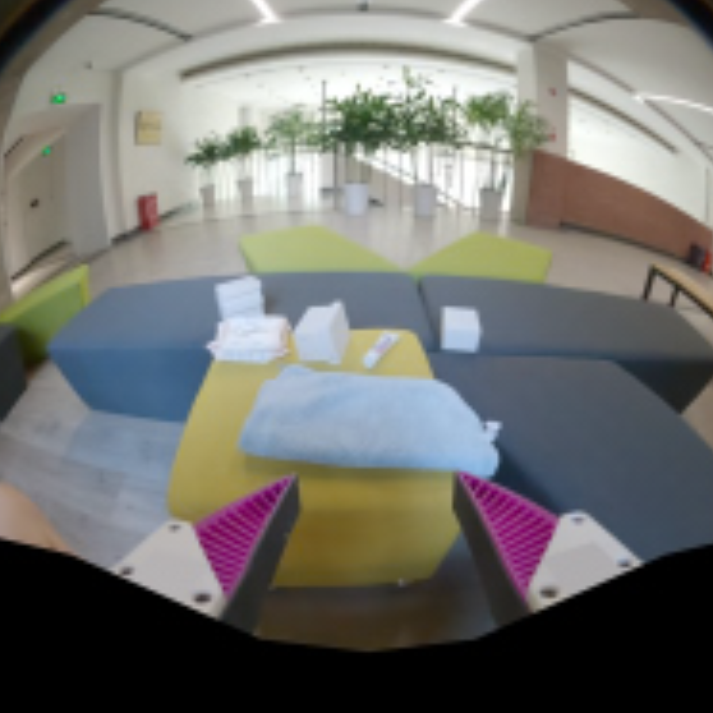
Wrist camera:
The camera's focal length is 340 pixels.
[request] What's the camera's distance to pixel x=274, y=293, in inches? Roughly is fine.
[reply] About 39 in
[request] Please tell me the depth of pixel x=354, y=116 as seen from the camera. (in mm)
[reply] About 3244 mm
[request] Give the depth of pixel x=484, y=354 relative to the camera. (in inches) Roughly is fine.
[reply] About 28 in
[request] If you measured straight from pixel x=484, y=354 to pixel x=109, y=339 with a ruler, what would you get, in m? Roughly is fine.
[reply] About 1.05 m
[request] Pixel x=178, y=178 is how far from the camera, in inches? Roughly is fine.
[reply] About 196 in
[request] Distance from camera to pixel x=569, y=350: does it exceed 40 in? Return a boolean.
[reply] False
